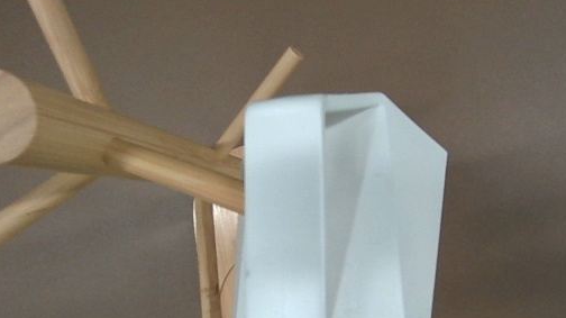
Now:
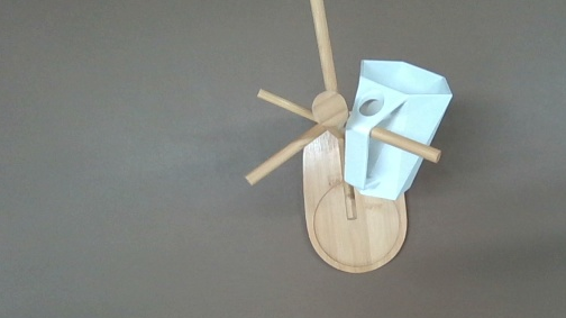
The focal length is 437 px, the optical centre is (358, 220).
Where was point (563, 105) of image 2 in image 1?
out of view
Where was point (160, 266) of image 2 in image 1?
out of view
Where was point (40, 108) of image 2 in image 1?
out of view
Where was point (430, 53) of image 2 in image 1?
[366, 48]
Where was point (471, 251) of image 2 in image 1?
out of view
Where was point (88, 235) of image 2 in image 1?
out of view
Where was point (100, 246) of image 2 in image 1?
out of view
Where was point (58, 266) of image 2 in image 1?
out of view
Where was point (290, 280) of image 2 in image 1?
out of view
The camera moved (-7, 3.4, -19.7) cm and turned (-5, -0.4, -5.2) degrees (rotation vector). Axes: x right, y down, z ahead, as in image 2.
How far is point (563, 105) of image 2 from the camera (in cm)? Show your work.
Match in image 1: out of view, so can't triangulate
Estimated depth ≈ 58.0 cm
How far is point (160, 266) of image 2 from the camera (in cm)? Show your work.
Match in image 1: out of view, so can't triangulate
Estimated depth ≈ 62.6 cm
